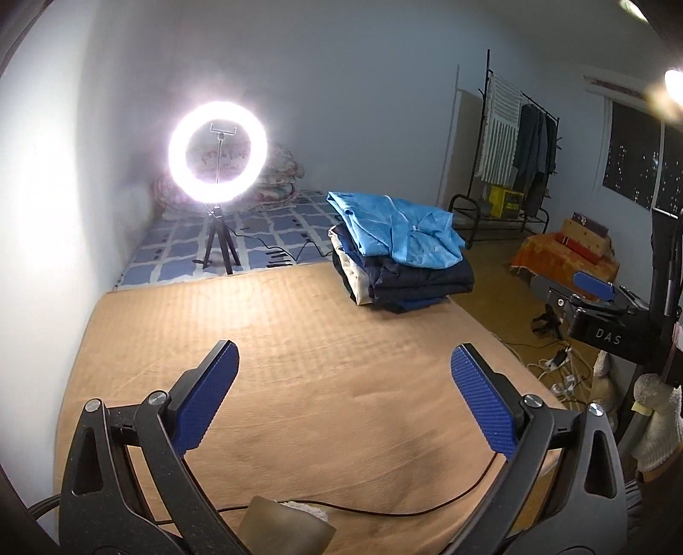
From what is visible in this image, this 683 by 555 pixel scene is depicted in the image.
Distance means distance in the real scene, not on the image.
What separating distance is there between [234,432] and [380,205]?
0.61 meters

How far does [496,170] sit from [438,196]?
2.170 ft

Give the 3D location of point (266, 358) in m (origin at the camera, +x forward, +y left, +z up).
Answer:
(0.458, 0.138, -0.160)

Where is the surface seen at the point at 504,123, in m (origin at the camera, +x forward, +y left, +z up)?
(1.785, -1.482, 1.351)

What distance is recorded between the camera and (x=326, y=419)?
14.31 inches

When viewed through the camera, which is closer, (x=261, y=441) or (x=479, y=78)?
(x=261, y=441)

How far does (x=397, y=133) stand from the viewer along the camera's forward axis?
195.7 cm

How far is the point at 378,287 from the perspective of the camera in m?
0.56

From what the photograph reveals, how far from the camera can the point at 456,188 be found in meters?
2.51

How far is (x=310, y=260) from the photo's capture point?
2.793 ft

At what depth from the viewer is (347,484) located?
0.27 m

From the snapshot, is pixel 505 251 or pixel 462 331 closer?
pixel 462 331

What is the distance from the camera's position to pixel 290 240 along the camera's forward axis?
0.97 metres

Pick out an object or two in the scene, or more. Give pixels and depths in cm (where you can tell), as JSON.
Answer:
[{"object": "folded light blue garment", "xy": [397, 231], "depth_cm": 59.7}, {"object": "cable", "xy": [418, 514]}, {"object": "tan mat", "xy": [299, 363], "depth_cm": 45.9}, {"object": "tripod", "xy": [218, 158]}, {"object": "blue patterned mattress", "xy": [253, 243], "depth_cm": 92.8}]

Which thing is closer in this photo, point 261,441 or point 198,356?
point 261,441

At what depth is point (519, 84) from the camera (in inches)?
76.04

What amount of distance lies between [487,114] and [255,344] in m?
2.38

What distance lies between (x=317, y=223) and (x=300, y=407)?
903 millimetres
